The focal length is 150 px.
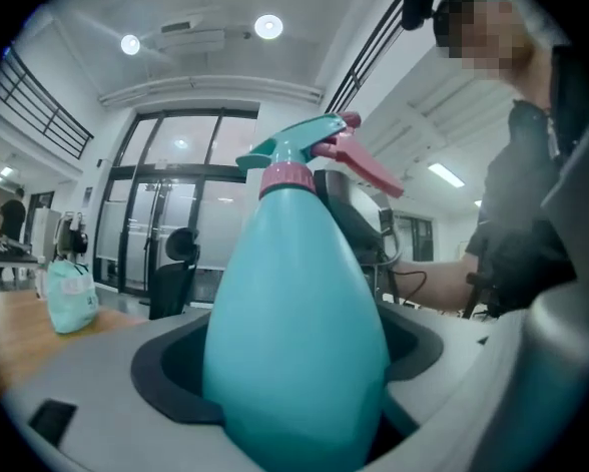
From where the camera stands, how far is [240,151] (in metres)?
2.406

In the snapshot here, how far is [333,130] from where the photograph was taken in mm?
115

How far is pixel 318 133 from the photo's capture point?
11.6 cm

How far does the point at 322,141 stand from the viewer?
0.113 meters

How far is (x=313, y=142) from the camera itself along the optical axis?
110 millimetres

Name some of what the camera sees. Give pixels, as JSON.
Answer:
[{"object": "pink trigger", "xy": [367, 170]}]
